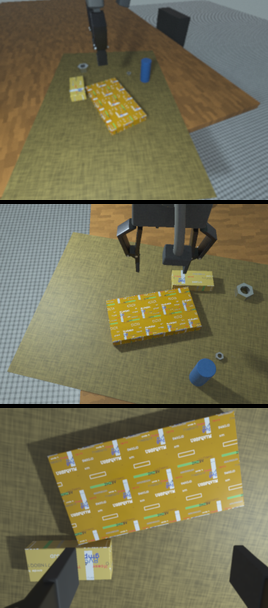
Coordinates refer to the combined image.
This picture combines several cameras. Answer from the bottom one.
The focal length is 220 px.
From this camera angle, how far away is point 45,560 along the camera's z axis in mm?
282

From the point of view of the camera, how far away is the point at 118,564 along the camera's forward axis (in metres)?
0.312

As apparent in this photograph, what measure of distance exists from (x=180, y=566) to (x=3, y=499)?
0.255m

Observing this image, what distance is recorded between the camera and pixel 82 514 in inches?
10.46

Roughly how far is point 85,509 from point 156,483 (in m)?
0.090

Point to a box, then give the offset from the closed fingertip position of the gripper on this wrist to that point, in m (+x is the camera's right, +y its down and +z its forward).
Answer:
(150,478), offset (0.008, -0.066, 0.134)

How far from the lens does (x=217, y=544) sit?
305 mm

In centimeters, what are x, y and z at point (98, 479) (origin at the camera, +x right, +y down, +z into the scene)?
(-4.1, -3.3, 25.4)

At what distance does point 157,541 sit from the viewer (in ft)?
0.994

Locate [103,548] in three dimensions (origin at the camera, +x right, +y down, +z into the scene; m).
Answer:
(-0.039, 0.052, 0.277)

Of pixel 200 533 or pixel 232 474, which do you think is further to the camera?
pixel 200 533

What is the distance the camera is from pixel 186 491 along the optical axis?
10.18 inches

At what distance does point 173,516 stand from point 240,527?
0.106 meters

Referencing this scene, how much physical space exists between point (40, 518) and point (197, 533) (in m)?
0.213

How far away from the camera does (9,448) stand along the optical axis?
0.268 metres

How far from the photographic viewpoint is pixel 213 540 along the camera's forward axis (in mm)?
303
